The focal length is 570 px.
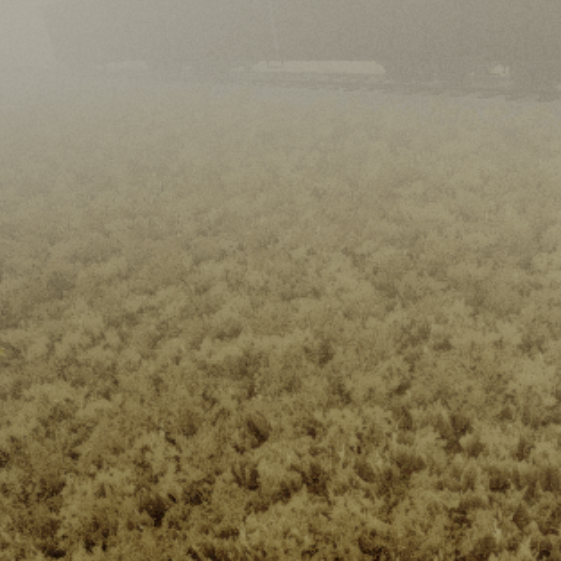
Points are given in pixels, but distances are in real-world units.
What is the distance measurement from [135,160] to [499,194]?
11137mm

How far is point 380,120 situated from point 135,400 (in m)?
14.4

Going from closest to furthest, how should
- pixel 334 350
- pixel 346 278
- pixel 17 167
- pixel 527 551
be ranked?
pixel 527 551, pixel 334 350, pixel 346 278, pixel 17 167

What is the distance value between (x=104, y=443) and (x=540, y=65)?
16410 millimetres

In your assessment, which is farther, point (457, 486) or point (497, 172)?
point (497, 172)

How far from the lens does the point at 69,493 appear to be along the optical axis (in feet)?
20.1

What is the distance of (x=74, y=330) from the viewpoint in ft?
30.7

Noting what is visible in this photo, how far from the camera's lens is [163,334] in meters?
9.31

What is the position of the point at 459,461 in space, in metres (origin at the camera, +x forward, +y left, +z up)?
(5.67, -1.85, -1.88)

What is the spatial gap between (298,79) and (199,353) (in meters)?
21.1

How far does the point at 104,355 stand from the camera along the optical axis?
27.7 feet

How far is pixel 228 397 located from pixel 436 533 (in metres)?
2.94

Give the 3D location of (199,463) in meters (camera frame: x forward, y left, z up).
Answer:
(5.76, 0.84, -1.93)

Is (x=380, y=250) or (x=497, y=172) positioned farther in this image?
(x=497, y=172)

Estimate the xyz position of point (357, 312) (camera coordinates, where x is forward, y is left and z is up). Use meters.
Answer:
(8.58, -1.15, -0.53)

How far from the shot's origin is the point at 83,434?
22.9ft

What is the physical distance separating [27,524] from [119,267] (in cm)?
660

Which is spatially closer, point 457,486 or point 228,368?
point 457,486

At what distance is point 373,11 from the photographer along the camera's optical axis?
20.9 meters

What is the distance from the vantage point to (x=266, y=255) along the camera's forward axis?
36.1ft

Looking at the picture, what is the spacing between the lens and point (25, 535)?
18.3 ft

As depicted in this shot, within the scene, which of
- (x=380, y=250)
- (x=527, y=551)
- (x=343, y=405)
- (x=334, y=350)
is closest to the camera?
(x=527, y=551)
